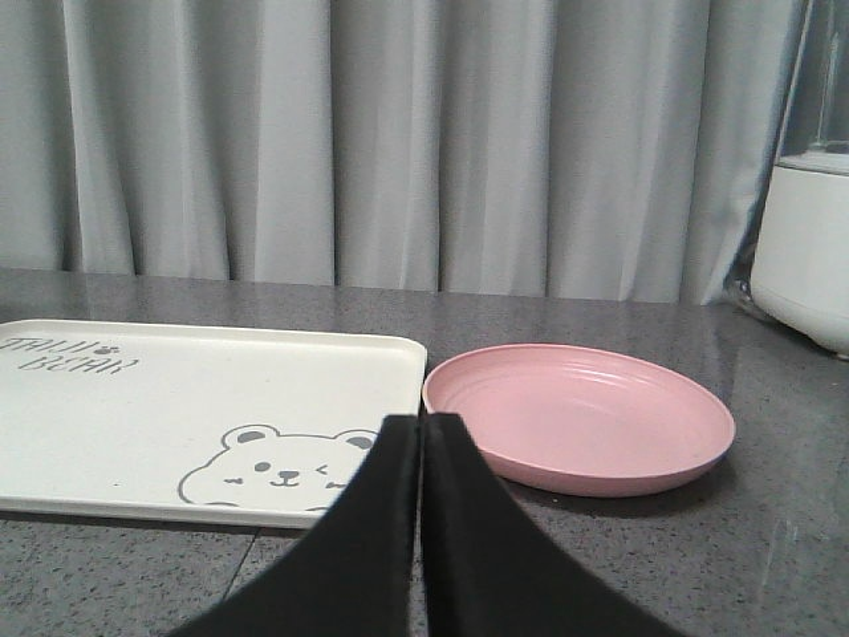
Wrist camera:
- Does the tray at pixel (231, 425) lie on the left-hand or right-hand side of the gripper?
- Hmm, left.
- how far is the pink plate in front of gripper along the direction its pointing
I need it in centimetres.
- Approximately 29.7 cm.
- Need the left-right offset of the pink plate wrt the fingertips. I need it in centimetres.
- Probably 10.2 cm right.
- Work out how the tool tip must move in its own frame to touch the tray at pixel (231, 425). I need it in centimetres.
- Go 12.5 cm left, 16.6 cm down and 28.2 cm forward.
